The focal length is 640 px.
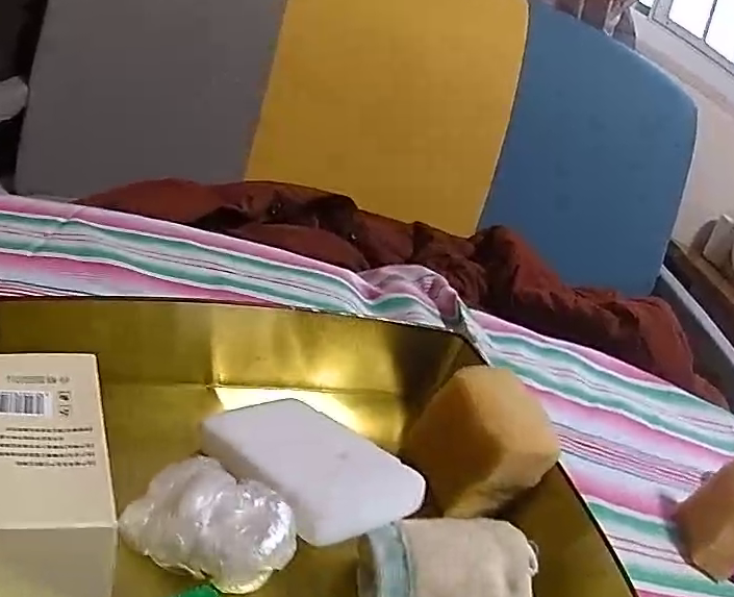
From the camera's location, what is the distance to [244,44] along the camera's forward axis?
0.935 meters

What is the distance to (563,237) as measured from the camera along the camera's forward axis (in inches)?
41.98

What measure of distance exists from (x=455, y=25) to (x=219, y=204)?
0.544m

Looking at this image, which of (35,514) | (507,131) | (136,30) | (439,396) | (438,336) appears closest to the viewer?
(35,514)

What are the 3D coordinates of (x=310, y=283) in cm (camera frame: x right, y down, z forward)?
(-4.1, -1.1, 47.6)

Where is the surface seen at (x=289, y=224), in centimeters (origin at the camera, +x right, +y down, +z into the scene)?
(-8.5, -8.6, 73.7)

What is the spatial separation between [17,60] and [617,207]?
1.043 meters

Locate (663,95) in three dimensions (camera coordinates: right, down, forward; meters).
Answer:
(0.560, -0.400, 1.056)

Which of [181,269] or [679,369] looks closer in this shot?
[181,269]

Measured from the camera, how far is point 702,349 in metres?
0.956

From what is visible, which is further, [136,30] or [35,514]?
[136,30]

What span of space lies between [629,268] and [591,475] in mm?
788

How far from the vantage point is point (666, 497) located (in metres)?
0.429

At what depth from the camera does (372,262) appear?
0.757 meters

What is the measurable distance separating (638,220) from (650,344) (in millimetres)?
538

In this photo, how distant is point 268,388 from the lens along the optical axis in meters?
0.340

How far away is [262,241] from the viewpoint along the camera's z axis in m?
0.696

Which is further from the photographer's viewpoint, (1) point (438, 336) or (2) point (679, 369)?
(2) point (679, 369)

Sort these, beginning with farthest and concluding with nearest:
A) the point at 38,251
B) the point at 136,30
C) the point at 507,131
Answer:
the point at 507,131 → the point at 136,30 → the point at 38,251

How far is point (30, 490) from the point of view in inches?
6.66

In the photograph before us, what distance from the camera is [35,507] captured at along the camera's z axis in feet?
0.540

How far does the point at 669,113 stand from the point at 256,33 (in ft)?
2.377

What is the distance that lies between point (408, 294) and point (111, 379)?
0.278 meters
